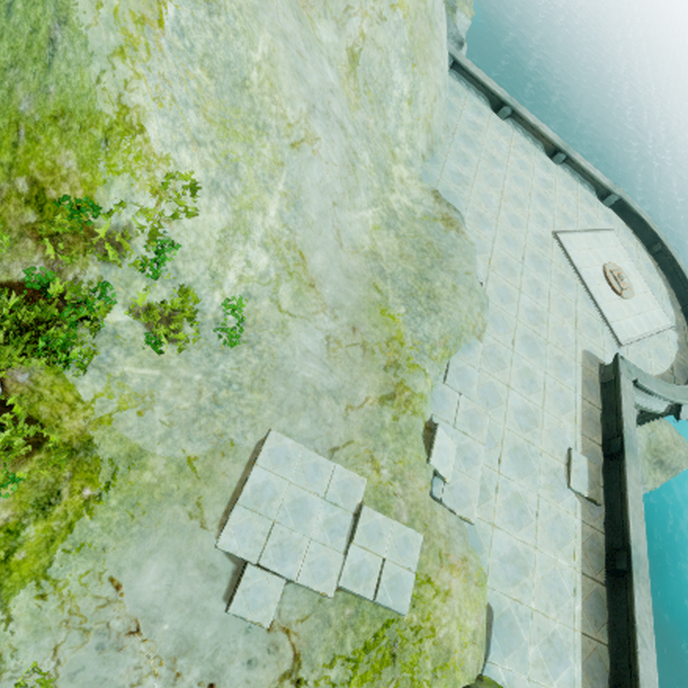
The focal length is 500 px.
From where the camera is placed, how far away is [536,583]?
12705 mm

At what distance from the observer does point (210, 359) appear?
10491mm

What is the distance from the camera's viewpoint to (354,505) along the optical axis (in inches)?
414

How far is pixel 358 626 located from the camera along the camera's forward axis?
962 cm

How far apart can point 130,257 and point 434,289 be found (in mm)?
8595

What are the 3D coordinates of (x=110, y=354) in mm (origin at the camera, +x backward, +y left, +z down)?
(-9464, 4181, 174)

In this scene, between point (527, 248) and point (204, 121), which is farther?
point (527, 248)

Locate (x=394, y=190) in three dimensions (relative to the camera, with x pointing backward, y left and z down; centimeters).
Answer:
(-1626, -170, -509)

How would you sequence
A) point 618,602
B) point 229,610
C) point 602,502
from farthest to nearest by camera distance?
point 602,502 > point 618,602 > point 229,610

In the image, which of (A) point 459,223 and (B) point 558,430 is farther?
(A) point 459,223

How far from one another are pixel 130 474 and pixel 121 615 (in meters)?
2.11

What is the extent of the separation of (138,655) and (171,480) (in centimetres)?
260

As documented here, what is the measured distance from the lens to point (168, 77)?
9324mm

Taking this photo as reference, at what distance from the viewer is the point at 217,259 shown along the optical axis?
11.0 m

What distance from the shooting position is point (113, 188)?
30.5 feet

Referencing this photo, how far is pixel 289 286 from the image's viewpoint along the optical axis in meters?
12.0

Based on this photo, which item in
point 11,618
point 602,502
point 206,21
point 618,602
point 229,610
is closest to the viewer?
point 11,618

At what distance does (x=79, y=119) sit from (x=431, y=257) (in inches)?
401

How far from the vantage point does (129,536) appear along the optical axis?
28.1 ft

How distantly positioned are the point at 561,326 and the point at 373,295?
29.1 ft

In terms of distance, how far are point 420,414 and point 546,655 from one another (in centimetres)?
641

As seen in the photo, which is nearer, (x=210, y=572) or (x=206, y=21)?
(x=210, y=572)

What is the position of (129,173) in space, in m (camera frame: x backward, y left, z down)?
(-9.31, 3.84, -3.11)
